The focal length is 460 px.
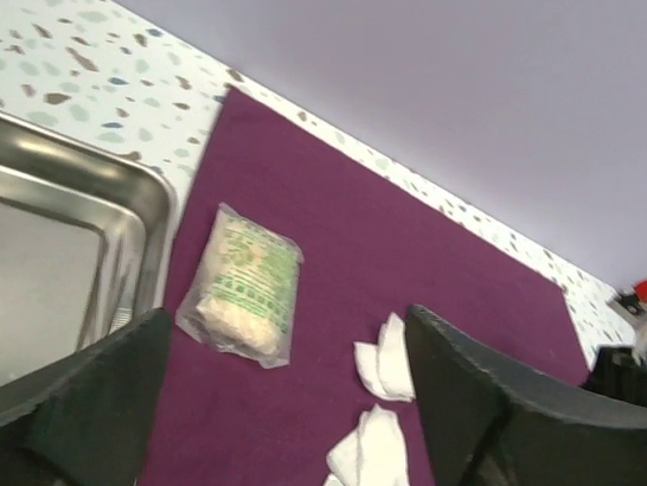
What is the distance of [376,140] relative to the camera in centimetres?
63.1

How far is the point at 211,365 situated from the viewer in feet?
1.057

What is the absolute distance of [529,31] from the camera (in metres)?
0.509

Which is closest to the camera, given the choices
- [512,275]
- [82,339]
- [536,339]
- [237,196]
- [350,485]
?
[82,339]

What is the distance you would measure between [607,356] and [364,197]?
30.3cm

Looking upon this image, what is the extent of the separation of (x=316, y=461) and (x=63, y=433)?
0.928 feet

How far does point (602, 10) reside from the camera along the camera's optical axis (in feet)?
1.606

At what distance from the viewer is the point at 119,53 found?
440mm

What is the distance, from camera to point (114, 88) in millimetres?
413

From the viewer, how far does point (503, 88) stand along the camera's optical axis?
22.30 inches

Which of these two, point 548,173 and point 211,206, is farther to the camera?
point 548,173

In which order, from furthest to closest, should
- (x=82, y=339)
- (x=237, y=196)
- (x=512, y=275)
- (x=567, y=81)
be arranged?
1. (x=512, y=275)
2. (x=567, y=81)
3. (x=237, y=196)
4. (x=82, y=339)

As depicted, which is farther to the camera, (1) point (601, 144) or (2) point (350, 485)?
(1) point (601, 144)

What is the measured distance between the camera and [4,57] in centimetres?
36.0

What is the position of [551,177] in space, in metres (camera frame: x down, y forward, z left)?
(-0.097, 0.684, -0.336)

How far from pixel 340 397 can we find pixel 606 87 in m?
0.495

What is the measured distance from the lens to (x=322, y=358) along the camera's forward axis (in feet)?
1.271

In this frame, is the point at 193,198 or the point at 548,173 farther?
the point at 548,173

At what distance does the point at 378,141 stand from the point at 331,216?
188 millimetres

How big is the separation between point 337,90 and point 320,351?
0.334 meters

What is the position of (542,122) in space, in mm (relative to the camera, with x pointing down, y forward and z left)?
(-158, 608, -287)

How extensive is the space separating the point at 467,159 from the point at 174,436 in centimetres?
53.5

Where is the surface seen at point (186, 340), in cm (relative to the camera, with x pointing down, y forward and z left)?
(6.8, 32.1, 9.6)
